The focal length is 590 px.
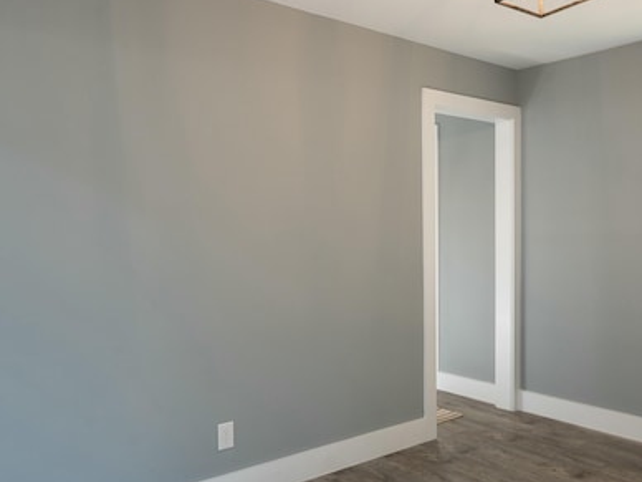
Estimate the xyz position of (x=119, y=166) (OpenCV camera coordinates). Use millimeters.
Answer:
(-873, -321, 2786)

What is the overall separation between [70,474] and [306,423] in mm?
1188

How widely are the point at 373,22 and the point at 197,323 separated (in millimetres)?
1944

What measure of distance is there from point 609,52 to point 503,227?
1.39 m

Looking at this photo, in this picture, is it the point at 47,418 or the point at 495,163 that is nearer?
the point at 47,418

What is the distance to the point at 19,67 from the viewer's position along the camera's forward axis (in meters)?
2.59

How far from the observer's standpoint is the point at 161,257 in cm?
288

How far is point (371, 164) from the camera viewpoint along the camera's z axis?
141 inches

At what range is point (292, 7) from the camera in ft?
10.8

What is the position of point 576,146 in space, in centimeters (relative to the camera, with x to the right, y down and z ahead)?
(179, -66, 401)

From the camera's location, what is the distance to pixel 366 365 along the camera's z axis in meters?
3.55

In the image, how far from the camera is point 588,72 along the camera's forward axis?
3935mm

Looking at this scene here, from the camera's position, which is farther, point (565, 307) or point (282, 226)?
point (565, 307)

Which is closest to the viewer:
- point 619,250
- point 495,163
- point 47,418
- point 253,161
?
point 47,418

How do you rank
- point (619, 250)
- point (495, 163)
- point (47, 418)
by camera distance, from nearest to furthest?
1. point (47, 418)
2. point (619, 250)
3. point (495, 163)

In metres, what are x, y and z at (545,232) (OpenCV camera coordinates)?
(1.65, -0.06, 4.21)

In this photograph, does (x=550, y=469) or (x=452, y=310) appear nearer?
(x=550, y=469)

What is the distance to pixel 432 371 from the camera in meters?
3.86

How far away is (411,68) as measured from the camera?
376 centimetres

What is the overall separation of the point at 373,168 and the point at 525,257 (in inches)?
60.7

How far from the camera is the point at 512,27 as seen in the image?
135 inches

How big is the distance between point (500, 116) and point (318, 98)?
5.18 ft

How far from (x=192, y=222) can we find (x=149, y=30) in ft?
2.89
